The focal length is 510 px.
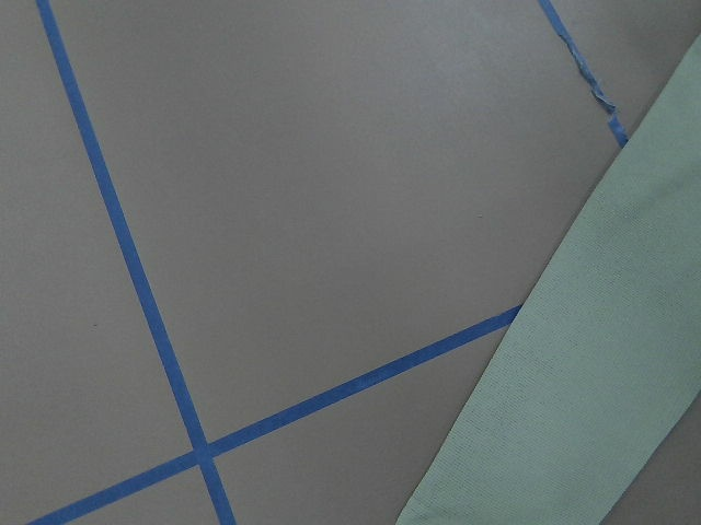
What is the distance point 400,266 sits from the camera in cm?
38.7

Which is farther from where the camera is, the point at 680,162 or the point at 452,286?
the point at 680,162

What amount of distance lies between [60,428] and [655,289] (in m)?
0.447

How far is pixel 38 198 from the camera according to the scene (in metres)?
0.377

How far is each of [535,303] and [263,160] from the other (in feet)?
0.774

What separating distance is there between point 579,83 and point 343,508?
38.8cm

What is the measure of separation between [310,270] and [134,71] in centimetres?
21.5

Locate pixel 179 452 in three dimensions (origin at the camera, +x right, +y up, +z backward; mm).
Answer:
(-117, -128, -347)

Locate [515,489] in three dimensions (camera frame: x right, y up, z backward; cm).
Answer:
(11.5, -15.8, -35.7)

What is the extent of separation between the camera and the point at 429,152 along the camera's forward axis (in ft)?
1.341

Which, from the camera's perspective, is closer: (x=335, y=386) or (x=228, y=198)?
(x=335, y=386)

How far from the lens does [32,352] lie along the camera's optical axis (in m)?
0.354

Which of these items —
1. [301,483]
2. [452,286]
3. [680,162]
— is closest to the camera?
[301,483]

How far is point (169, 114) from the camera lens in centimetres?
40.0

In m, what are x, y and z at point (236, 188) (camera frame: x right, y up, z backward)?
(-0.088, 0.059, -0.390)

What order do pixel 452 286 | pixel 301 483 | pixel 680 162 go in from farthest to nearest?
pixel 680 162 > pixel 452 286 > pixel 301 483

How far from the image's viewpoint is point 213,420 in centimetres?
35.3

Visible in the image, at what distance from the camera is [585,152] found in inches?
16.50

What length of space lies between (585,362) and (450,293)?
0.112m

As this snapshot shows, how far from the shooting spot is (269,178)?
39.4cm

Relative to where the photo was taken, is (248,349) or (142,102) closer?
(248,349)

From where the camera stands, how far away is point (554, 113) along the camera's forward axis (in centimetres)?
42.5

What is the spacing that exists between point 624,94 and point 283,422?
0.388 m
